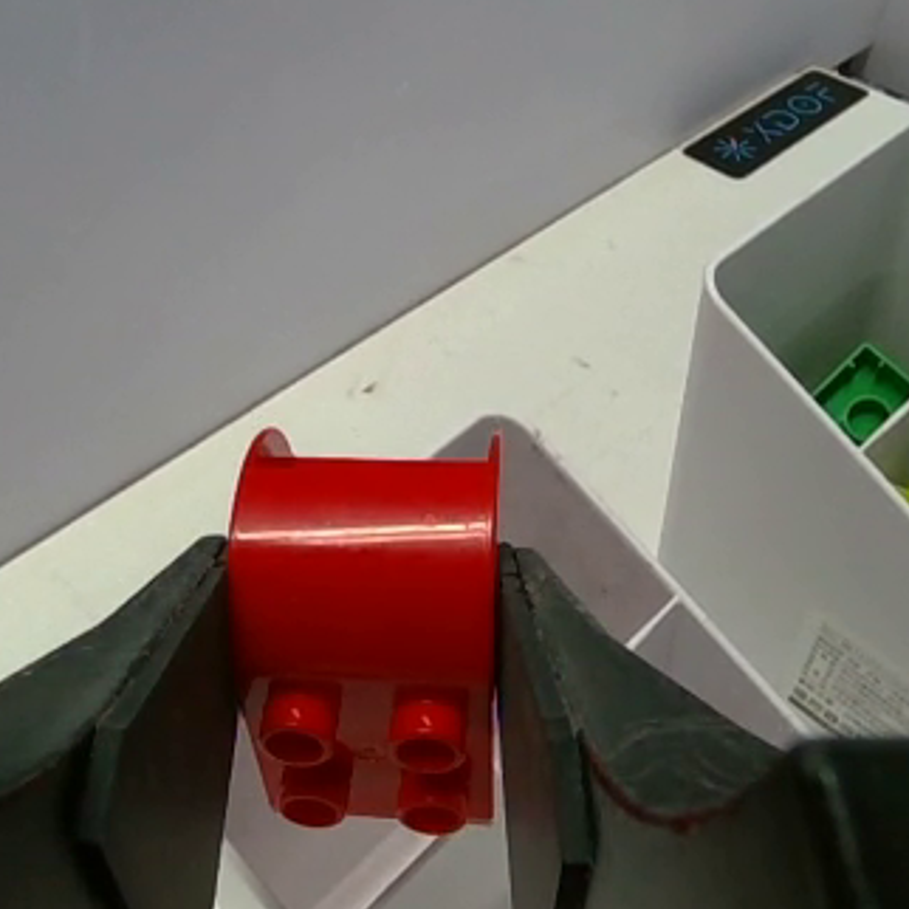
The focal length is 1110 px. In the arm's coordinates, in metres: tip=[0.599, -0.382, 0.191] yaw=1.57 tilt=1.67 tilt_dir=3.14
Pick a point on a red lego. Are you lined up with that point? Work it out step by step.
Red lego: pixel (359, 554)
Where the gripper would land, going straight down: (370, 569)
Gap right in the picture ≈ 0.000 m
Gap up in the picture ≈ -0.012 m
Picture right, in the arm's axes = (cos(yaw), sin(yaw)) = (cos(1.57), sin(1.57)) = (0.001, 1.000)
Picture up, in the arm's axes = (-sin(yaw), cos(yaw)) = (-1.000, 0.001)
Move = gap right × picture right + gap up × picture up = 0.000 × (0.001, 1.000) + (-0.012) × (-1.000, 0.001) = (0.012, 0.000) m
New position = tip + move = (0.599, -0.382) + (0.012, 0.000) = (0.611, -0.382) m
Distance to move = √(0.012² + 0.000²) = 0.012 m
Lined up (within 0.02 m)? 0.012 < 0.02, so yes
